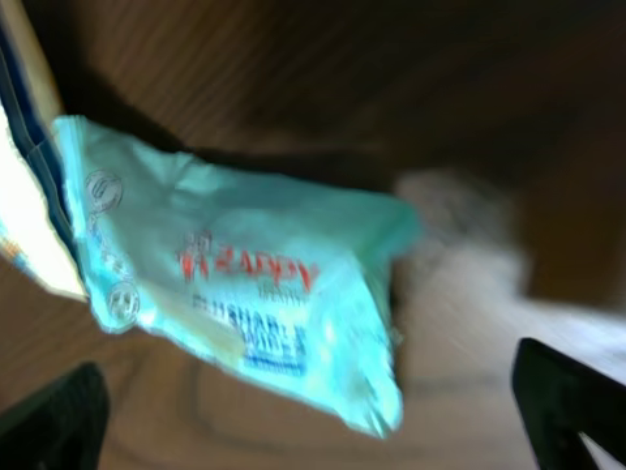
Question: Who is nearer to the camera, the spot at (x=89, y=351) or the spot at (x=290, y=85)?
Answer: Weighing the spot at (x=89, y=351) against the spot at (x=290, y=85) for camera distance, the nearer is the spot at (x=290, y=85).

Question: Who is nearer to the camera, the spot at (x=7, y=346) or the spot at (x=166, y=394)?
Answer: Weighing the spot at (x=7, y=346) against the spot at (x=166, y=394) for camera distance, the nearer is the spot at (x=166, y=394).

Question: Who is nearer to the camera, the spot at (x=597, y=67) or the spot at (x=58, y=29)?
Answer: Weighing the spot at (x=597, y=67) against the spot at (x=58, y=29) for camera distance, the nearer is the spot at (x=597, y=67).

